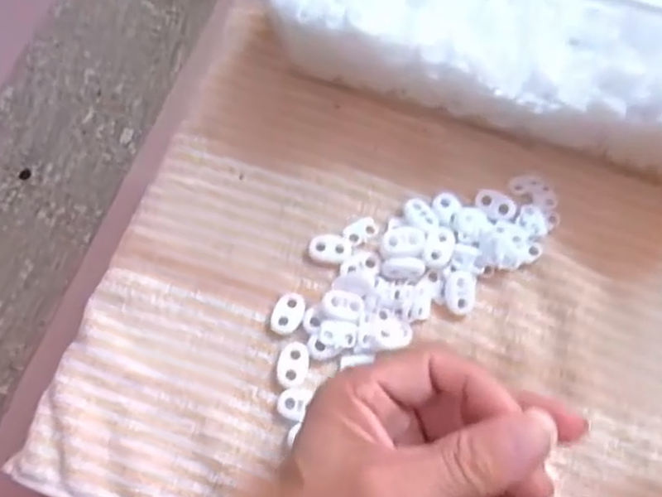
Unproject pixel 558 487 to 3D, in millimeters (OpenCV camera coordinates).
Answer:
(109, 114, 296)

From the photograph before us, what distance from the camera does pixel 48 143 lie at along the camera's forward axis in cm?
93.5

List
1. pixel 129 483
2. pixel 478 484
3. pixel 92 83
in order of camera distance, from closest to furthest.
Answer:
pixel 478 484 → pixel 129 483 → pixel 92 83

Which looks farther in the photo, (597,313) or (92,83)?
(92,83)

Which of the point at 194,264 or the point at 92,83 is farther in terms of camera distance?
the point at 92,83

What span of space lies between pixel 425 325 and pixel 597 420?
0.094 metres

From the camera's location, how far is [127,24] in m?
1.029

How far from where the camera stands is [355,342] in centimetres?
31.0

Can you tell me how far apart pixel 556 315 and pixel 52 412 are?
25.7cm

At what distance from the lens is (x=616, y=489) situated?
295 millimetres

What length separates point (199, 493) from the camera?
296 mm

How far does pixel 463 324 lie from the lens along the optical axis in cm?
32.0

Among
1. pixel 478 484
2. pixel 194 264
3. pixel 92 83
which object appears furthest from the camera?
pixel 92 83

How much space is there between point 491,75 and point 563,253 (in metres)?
0.102

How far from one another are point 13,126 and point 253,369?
0.817m

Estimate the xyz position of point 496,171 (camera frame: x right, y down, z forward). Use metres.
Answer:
(0.096, -0.045, 0.361)

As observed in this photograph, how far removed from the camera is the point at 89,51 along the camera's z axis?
1.005 m

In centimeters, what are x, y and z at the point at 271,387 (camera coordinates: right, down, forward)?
(-3.0, 6.9, 31.1)

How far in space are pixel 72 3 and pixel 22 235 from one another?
0.402 m

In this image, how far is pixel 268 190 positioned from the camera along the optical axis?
13.79 inches

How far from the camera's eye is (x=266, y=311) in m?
0.325

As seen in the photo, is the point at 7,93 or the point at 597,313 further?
the point at 7,93

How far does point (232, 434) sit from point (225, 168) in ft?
0.476
